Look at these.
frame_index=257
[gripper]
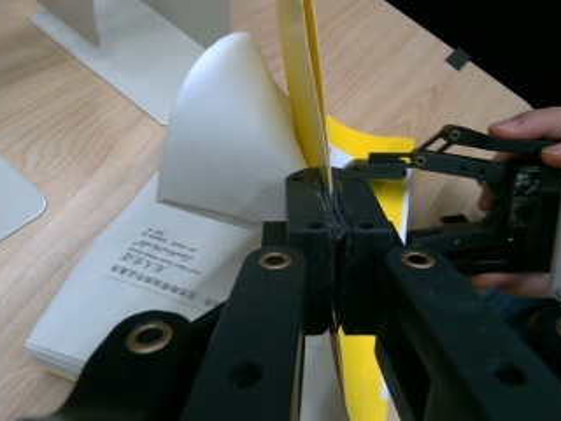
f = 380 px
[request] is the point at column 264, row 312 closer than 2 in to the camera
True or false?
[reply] false
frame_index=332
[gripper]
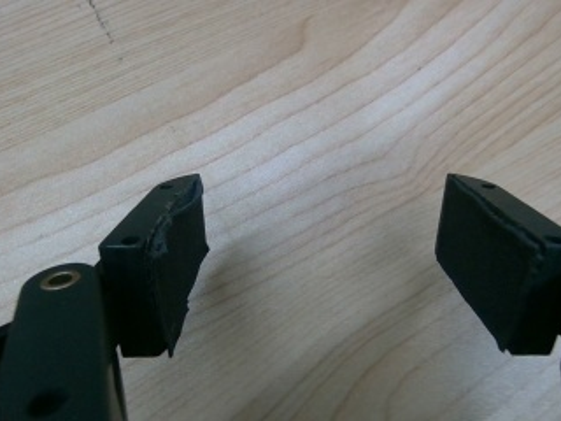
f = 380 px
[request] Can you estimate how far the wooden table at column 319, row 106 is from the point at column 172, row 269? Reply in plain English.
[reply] ~3.2 in
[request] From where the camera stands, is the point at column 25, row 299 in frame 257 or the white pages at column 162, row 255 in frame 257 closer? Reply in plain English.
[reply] The point at column 25, row 299 in frame 257.
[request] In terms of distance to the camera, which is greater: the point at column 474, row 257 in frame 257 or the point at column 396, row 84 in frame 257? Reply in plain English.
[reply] I'd go with the point at column 396, row 84 in frame 257.
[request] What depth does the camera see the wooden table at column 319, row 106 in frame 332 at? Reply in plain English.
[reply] The depth is 5.2 in.
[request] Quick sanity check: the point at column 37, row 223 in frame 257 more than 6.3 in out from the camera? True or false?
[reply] true
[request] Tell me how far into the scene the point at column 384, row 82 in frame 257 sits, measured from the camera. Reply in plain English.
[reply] That's 15.1 in.
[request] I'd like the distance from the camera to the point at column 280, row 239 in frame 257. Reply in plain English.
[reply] The depth is 3.8 in.
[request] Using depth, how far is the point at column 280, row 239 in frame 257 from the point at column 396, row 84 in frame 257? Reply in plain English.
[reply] Somewhere around 13.6 in.
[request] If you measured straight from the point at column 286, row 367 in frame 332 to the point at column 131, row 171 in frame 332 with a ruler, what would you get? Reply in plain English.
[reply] I'd say 3.1 in.
